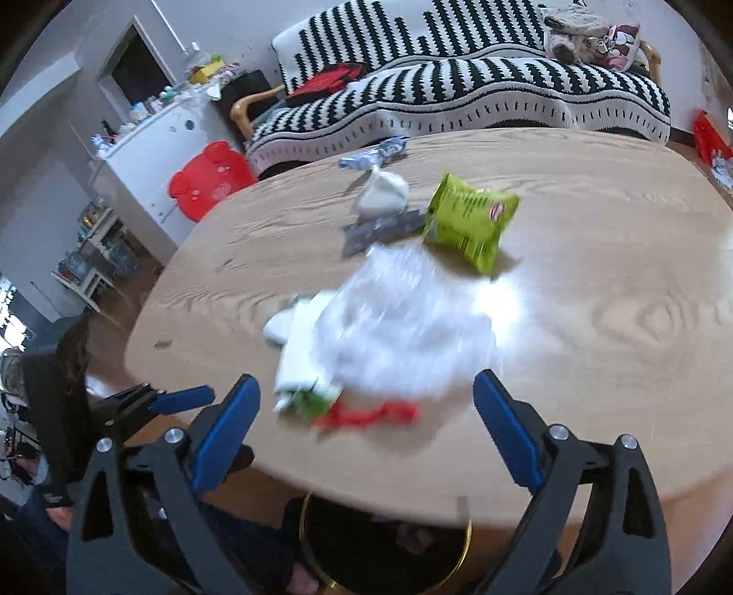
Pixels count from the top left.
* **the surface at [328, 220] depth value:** 0.381 meters.
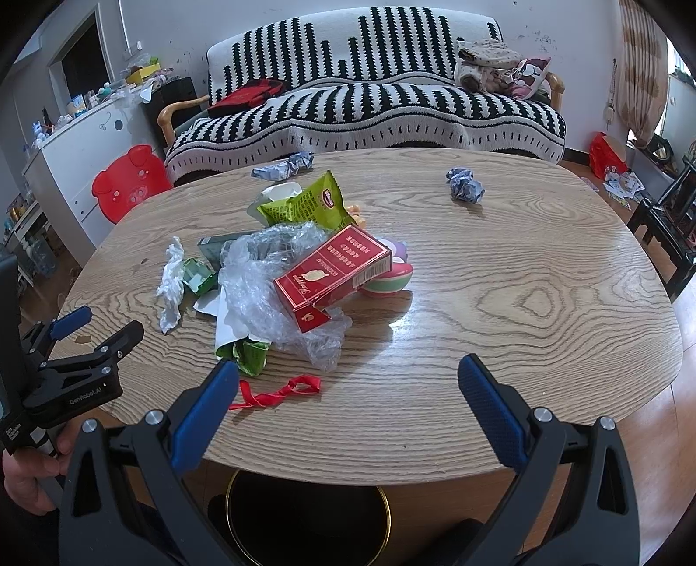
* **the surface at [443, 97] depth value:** 0.705 meters.
